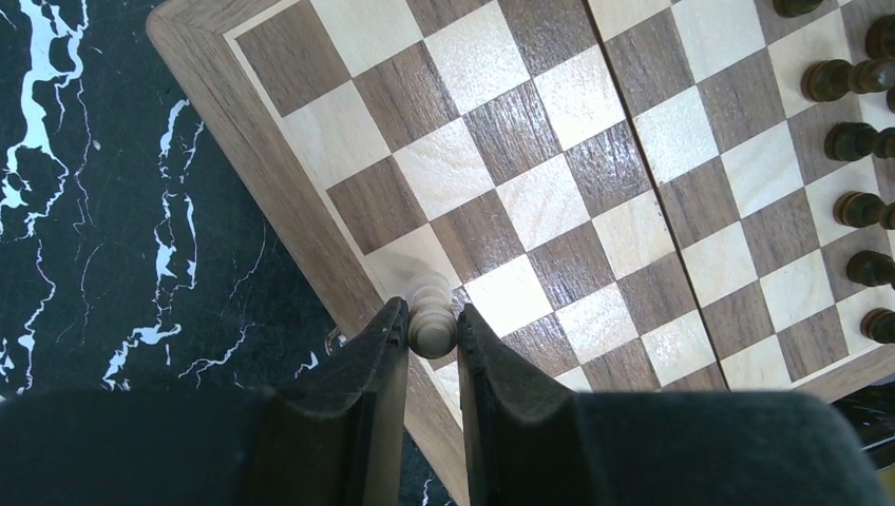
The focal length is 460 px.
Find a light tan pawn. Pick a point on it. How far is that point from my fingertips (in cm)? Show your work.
Where the fingertips would meet: at (432, 311), depth ≈ 14.9 cm
Light tan pawn: at (433, 324), depth ≈ 12.9 cm
Ahead = object depth - fingertip depth = 12.9 - 14.9 = -2.0 cm
Right of the fingertips ≈ 0.1 cm
Down from the fingertips ≈ 0.1 cm
Distance = √(ahead² + right² + down²) = √((-2.0)² + 0.1² + 0.1²) = 2.0 cm
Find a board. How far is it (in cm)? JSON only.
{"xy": [436, 141], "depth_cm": 17.5}
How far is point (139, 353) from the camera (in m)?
0.22
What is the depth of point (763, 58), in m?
0.17
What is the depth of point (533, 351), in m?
0.20
